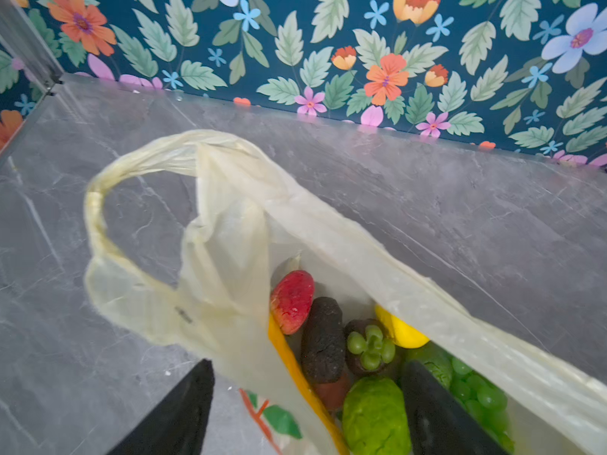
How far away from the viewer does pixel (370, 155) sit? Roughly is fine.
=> 18 inches
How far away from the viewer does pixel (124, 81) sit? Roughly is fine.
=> 19 inches
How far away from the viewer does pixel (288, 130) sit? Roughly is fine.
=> 18 inches
